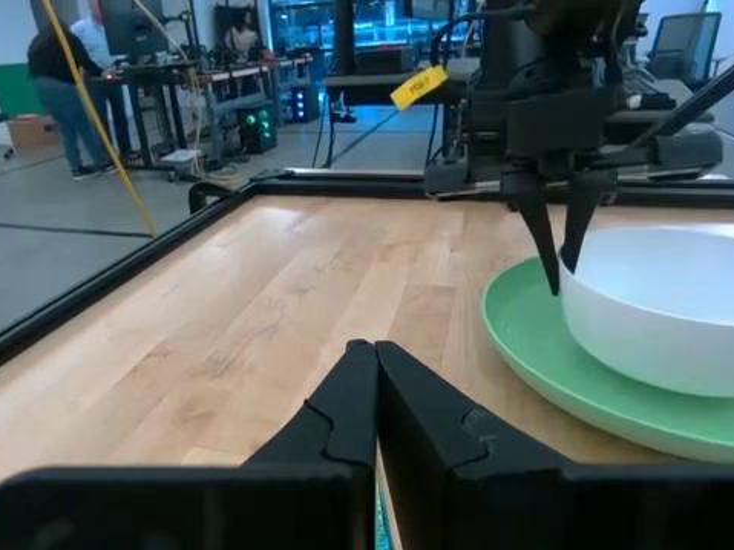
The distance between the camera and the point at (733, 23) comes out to 405.7 centimeters.
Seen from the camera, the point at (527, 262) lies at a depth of 44.2 centimeters.
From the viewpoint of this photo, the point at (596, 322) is 33.6 centimeters away.
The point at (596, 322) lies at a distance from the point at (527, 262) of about 11.5 centimeters.
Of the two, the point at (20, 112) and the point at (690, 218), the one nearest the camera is the point at (690, 218).
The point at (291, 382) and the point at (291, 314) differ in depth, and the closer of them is the point at (291, 382).
